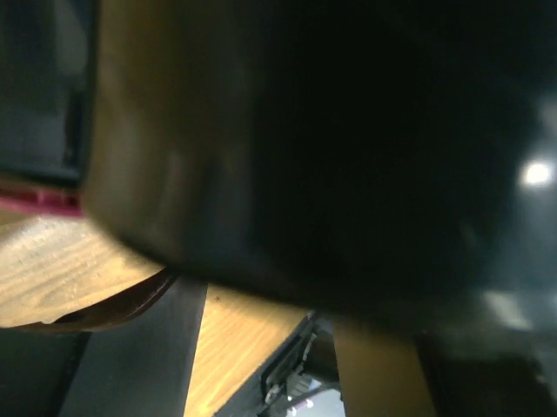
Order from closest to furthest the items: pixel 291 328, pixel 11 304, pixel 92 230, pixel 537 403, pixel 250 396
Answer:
1. pixel 537 403
2. pixel 11 304
3. pixel 92 230
4. pixel 250 396
5. pixel 291 328

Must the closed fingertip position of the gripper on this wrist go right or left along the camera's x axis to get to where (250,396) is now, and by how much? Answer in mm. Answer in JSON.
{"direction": "left", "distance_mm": 27}

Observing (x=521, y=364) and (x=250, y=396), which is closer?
(x=521, y=364)

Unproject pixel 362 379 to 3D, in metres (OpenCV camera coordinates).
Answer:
(0.020, 0.041, 0.083)

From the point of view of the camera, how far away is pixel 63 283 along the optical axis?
0.171 metres

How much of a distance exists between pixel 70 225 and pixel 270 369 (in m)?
0.295

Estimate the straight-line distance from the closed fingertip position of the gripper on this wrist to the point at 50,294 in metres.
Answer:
0.111

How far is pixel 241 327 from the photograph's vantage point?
322 mm

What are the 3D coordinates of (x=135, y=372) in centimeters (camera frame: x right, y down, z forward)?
(-3.3, 3.6, 7.6)

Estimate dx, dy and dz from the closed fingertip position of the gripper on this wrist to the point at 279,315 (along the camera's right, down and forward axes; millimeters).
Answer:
(5, 98, 237)

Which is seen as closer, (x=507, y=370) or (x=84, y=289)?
(x=507, y=370)

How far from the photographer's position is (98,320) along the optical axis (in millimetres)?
72

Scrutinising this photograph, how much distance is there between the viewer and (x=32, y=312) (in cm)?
16.1

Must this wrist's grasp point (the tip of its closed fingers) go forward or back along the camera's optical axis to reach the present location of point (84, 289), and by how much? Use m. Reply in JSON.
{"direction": "forward", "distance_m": 0.032}

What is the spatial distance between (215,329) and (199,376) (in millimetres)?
40

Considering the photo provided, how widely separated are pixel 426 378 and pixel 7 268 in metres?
0.173

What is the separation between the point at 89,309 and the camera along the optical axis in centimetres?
8.3

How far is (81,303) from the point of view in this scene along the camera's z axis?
0.595 feet

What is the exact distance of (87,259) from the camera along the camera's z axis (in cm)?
17.9

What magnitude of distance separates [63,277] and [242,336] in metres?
0.194

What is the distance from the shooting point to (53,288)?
6.59 inches

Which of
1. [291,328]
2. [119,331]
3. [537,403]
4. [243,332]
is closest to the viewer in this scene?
[537,403]

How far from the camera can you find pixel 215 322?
0.286 metres

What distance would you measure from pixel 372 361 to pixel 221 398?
0.294 metres

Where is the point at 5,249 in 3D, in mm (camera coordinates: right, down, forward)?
(-120, 16, 147)
